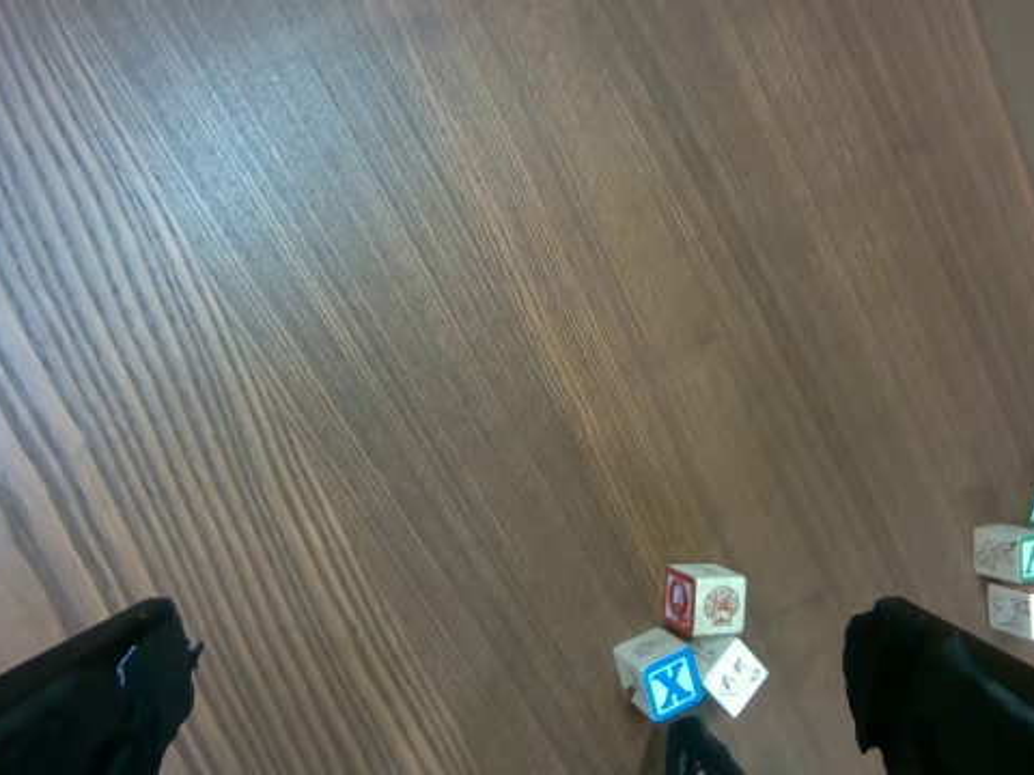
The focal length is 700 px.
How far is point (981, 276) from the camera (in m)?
0.46
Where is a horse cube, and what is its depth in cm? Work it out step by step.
Pixel: (653, 657)
Edges: (625, 688), (695, 660)
Size in the image = sqrt((695 - 625)^2 + (688 - 660)^2) = 75 px
True size ≈ 3.9 cm
Depth = focal length * true size / size in the image = 700 * 3.9 / 75 = 36.4 cm
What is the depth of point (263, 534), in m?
0.31
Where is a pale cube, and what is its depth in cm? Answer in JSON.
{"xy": [1024, 606], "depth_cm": 43.9}
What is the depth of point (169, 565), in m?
0.29
